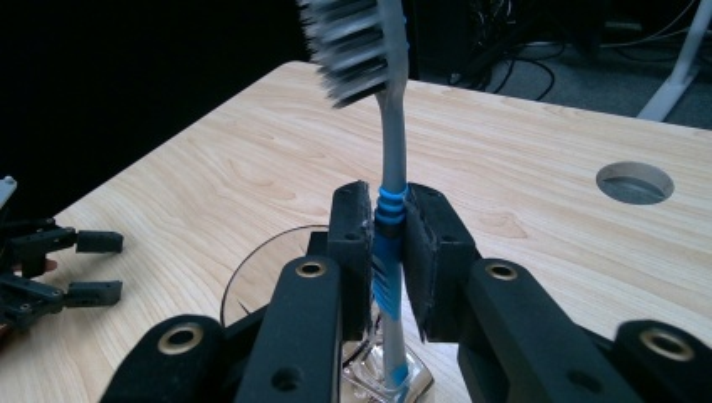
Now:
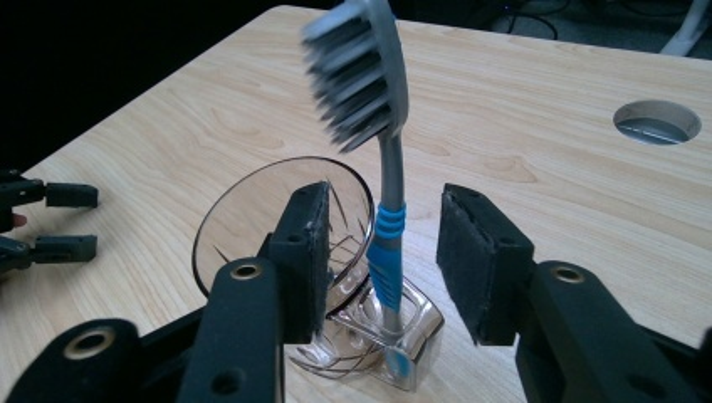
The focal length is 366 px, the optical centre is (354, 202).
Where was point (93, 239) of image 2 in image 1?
[119, 284]
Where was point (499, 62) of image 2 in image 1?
[493, 122]
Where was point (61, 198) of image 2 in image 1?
[89, 245]
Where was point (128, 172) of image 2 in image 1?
[150, 218]
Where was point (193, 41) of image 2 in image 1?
[211, 90]
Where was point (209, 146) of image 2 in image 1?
[226, 196]
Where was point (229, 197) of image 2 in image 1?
[252, 259]
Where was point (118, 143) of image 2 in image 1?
[141, 190]
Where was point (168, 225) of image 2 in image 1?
[188, 272]
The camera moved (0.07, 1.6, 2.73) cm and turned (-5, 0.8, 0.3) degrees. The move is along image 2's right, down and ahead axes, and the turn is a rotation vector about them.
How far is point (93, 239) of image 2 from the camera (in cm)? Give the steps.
Match in image 1: (119, 284)
Lens distortion: small
Corrected for the turn = (119, 284) rotated by (5, -0.8, -0.3) degrees = (116, 253)
Parallax in x = 116 - 93 = 23 px
Pixels from centre = 116 - 354 = -238 px
Depth = (focal length · move right - pixels from centre · move ahead) / parallax = (366 · 0.07 - (-238) · 2.73) / 23 = (25.62 - (-649.74)) / 23 = 675.36 / 23 = 29.4 cm
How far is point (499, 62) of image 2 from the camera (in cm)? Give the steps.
Match in image 1: (493, 122)
Lens distortion: small
Corrected for the turn = (493, 122) rotated by (5, -0.8, -0.3) degrees = (490, 88)
Parallax in y = 88 - 62 = 26 px
Pixels from centre = 88 - 202 = -114 px
Depth = (focal length · move down - pixels from centre · move ahead) / parallax = (366 · 1.6 - (-114) · 2.73) / 26 = (585.6 - (-311.22)) / 26 = 896.82 / 26 = 34.5 cm
